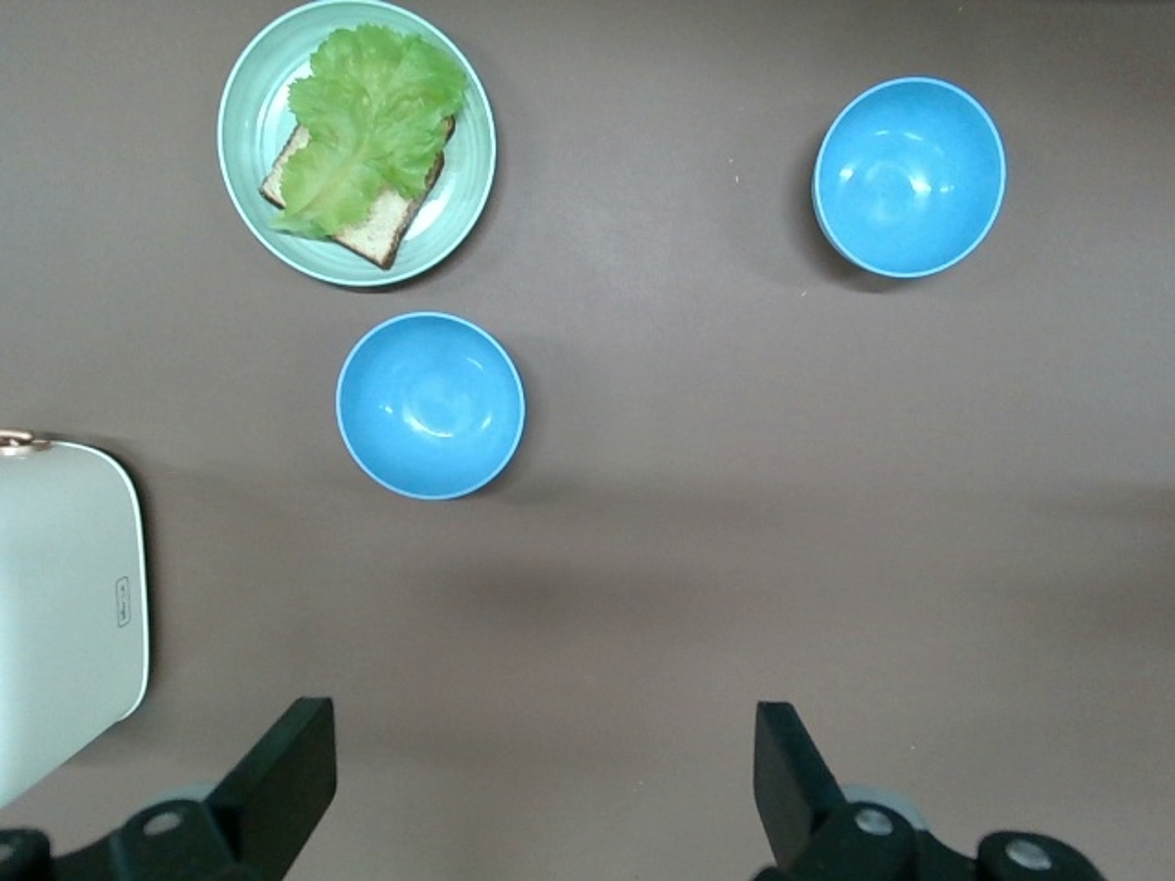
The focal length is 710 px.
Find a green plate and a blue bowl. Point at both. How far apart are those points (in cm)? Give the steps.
Green plate: pixel (254, 123), depth ≈ 52.1 cm
Blue bowl: pixel (911, 169), depth ≈ 53.2 cm
Gap in the image plane ≈ 49.1 cm
Depth gap = 53.2 - 52.1 = 1.1 cm
Distance = √(gap in the image plane² + depth gap²) = √(49.1² + 1.1²) = 49.1 cm
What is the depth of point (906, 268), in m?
0.52
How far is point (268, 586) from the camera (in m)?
0.58
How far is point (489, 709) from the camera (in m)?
0.60
